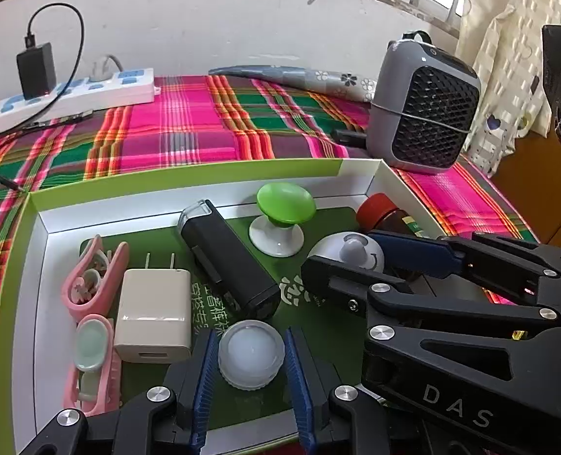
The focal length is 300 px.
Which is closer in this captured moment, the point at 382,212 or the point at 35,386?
the point at 35,386

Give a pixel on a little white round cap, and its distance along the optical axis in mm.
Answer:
(251,355), 109 mm

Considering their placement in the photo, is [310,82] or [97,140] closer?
[97,140]

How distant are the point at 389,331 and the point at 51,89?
415mm

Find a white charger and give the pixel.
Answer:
[153,315]

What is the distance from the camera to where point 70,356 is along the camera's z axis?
10.4cm

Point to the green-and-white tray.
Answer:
(36, 298)

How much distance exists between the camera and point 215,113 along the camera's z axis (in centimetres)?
30.9

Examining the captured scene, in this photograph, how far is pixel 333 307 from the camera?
0.157m

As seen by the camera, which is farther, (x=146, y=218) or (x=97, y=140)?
(x=97, y=140)

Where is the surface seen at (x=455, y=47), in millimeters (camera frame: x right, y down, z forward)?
(484, -499, 610)

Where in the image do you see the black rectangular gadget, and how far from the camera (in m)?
[227, 266], 0.131 m

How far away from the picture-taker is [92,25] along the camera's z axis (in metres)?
0.366

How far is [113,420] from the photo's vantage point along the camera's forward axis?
0.059 m

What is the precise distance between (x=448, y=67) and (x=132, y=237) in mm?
289

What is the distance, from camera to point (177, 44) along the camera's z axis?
45.9cm

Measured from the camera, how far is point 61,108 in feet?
0.854

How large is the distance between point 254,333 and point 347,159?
0.454 feet

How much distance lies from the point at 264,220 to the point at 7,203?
0.657ft

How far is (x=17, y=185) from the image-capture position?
0.167m

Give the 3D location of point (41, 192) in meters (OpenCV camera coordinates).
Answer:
(-0.132, -0.024, 0.129)
